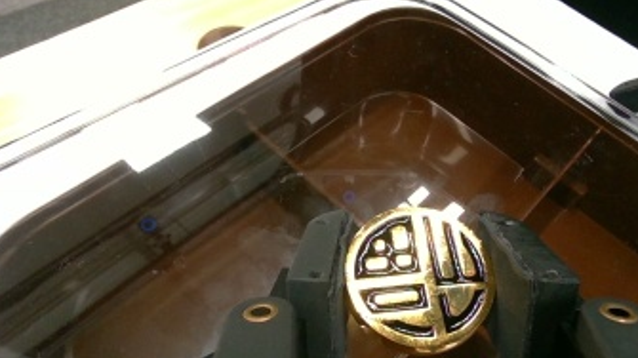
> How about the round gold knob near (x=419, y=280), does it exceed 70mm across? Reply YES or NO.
NO.
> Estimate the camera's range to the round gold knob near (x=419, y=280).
88mm.
